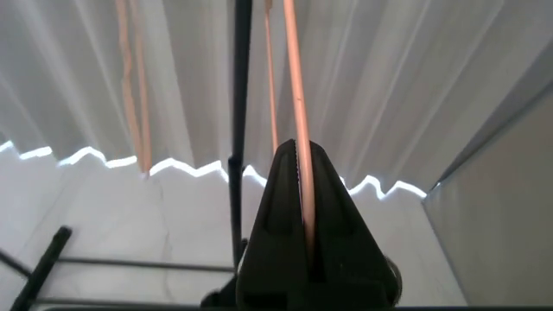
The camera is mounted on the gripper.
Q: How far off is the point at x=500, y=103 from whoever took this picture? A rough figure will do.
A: approximately 41 in
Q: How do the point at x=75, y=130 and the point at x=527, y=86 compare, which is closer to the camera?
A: the point at x=527, y=86
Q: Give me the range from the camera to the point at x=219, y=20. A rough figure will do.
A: approximately 34 in
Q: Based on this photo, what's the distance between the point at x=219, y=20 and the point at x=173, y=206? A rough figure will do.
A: approximately 32 in
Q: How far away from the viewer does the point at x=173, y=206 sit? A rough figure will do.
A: approximately 49 in
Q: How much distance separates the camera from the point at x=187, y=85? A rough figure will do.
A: approximately 41 in
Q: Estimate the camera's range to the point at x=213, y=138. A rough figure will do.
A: approximately 50 in
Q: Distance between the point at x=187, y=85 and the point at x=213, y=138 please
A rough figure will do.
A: approximately 11 in
